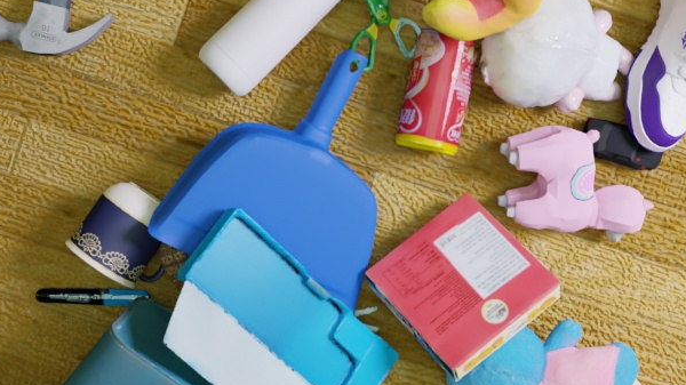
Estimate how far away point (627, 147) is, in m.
1.109
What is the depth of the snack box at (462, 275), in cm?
107.9
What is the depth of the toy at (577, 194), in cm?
110.5
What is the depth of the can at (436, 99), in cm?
110.9
